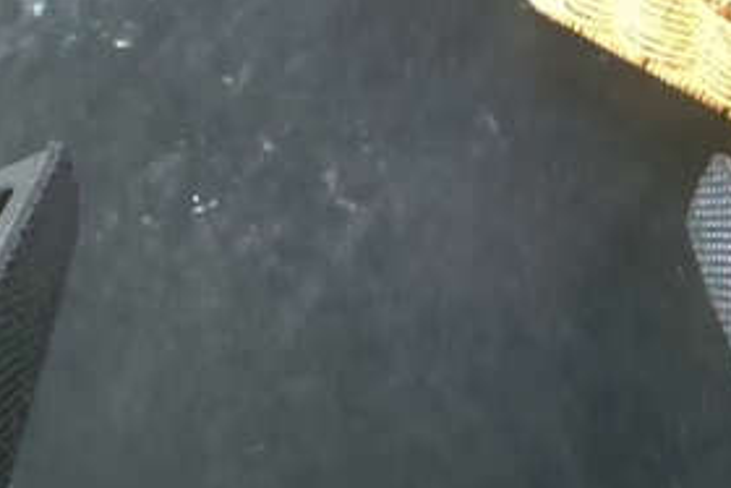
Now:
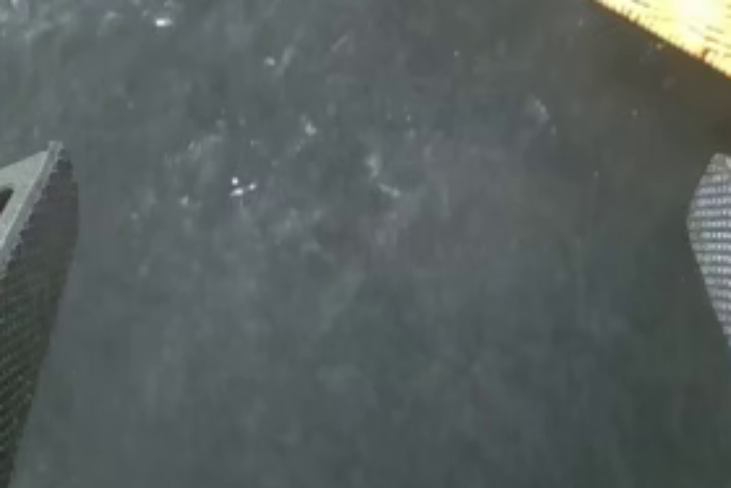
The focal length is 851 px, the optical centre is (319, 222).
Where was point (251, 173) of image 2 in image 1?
[212, 190]
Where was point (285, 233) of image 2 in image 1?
[246, 248]
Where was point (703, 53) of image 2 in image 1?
[644, 62]
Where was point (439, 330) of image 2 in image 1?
[397, 339]
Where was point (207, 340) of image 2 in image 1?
[171, 356]
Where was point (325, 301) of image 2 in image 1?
[285, 314]
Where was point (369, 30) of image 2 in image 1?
[323, 47]
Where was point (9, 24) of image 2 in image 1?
out of view
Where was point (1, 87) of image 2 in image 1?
out of view
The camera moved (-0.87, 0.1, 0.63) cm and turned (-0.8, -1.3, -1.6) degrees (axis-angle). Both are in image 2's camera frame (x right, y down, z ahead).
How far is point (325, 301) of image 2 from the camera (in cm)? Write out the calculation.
Match in image 1: (285, 314)
Lens distortion: small
Corrected for the turn = (285, 314) rotated by (0.8, 1.3, 1.6) degrees = (302, 301)
Disparity in x = 302 - 325 = -23 px
Pixels from centre = 302 - 319 = -17 px
Depth = (focal length · move right - pixels from centre · move ahead) / disparity = (851 · (-0.87) - (-17) · 0.63) / (-23) = (-740.37 - (-10.71)) / (-23) = -729.66 / (-23) = 31.7 cm
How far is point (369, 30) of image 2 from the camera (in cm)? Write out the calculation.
Match in image 1: (323, 47)
Lens distortion: small
Corrected for the turn = (323, 47) rotated by (0.8, 1.3, 1.6) degrees = (347, 35)
Disparity in x = 347 - 369 = -22 px
Pixels from centre = 347 - 319 = 28 px
Depth = (focal length · move right - pixels from centre · move ahead) / disparity = (851 · (-0.87) - 28 · 0.63) / (-22) = (-740.37 - 17.64) / (-22) = -758.01 / (-22) = 34.5 cm
